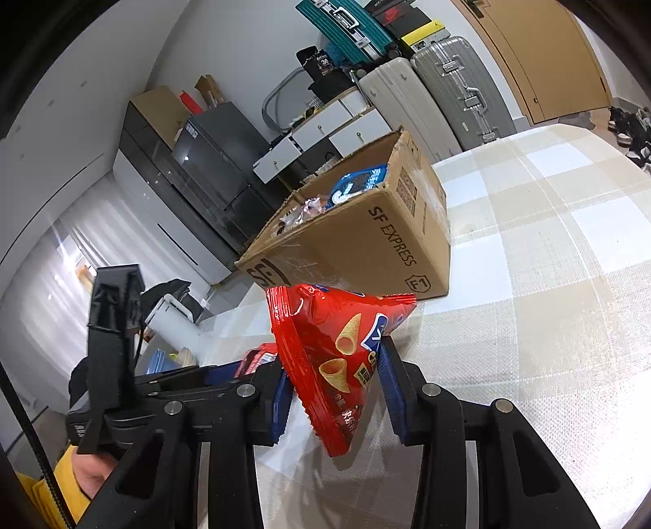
I'd like to know how much farther the surface at column 245, row 105 is than the surface at column 410, row 345 from where the camera is. (in m) Approximately 1.85 m
I'd like to know how much farther the surface at column 334, row 125 is than the surface at column 519, row 187 from where the camera is. (in m) Approximately 1.33 m
I'd like to know how much farther the surface at column 216, row 282 is than the surface at column 370, row 135 from where the camera is. (in m) Approximately 2.00 m
